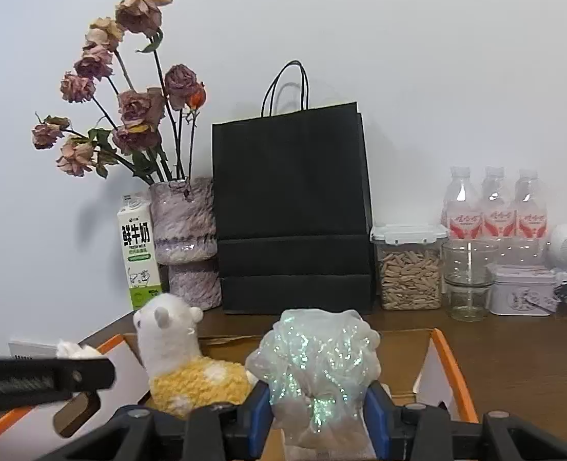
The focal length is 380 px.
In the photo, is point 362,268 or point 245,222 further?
point 245,222

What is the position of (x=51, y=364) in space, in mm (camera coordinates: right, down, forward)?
(-87, 44, 115)

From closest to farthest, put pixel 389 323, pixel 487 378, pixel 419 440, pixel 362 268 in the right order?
pixel 419 440, pixel 487 378, pixel 389 323, pixel 362 268

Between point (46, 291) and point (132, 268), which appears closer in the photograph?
point (132, 268)

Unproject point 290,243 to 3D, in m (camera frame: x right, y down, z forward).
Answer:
(0.011, 0.021, 0.608)

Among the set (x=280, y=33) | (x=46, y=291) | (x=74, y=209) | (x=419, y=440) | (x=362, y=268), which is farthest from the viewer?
(x=46, y=291)

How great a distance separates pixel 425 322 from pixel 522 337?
147mm

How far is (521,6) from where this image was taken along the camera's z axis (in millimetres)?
532

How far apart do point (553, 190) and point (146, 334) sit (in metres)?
0.678

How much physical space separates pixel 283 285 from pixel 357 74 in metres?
0.401

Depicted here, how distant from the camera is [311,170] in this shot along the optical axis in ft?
1.923

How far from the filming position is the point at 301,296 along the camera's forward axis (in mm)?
607

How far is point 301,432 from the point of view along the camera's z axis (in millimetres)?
120

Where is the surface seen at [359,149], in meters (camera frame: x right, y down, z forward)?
(0.110, -0.123, 0.553)

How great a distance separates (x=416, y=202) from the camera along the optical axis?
2.128 feet

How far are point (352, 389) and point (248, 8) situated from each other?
776 mm

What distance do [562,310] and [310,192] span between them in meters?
0.446

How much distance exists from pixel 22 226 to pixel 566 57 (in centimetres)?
141.5

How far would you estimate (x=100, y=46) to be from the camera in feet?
1.707

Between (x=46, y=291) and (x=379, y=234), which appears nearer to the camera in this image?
(x=379, y=234)

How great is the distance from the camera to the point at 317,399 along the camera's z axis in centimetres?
12.2

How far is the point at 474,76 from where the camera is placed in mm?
586

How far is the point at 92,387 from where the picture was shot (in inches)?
5.12
